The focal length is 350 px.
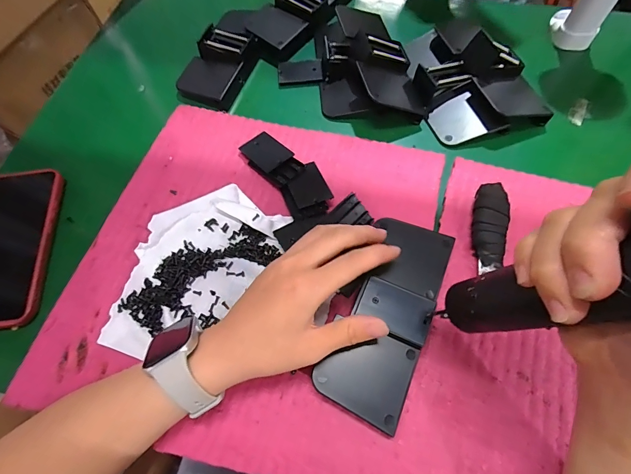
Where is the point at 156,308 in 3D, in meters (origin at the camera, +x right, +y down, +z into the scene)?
(-0.139, 0.062, 0.310)

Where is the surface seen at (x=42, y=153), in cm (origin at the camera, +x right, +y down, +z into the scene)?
(-34.1, -10.4, 44.1)

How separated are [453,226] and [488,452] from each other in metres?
0.185

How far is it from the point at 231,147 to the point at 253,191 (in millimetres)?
62

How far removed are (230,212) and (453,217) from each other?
8.49 inches

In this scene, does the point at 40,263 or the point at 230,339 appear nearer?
the point at 230,339

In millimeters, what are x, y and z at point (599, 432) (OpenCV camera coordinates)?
(139, 96, 174)

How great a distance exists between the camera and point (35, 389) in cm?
29.4

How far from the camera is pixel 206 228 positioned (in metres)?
0.345

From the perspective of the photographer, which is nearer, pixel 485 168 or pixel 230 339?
pixel 230 339

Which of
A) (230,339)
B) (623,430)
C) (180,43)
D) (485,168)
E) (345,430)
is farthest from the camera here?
(180,43)

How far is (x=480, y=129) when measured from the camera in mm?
380

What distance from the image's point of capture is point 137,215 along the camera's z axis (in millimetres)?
357

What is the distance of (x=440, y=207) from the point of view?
349 millimetres

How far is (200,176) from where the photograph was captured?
1.227 ft

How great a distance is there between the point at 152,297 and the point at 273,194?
0.488 feet

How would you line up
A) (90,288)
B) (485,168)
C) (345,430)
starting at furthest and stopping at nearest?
(485,168) → (90,288) → (345,430)

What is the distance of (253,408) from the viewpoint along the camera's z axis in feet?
0.908

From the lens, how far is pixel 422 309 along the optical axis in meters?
0.276

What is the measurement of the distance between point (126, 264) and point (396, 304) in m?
0.248

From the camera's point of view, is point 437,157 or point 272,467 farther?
point 437,157

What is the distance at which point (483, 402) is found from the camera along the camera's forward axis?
27.3cm

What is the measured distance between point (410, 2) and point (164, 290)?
1.863 ft
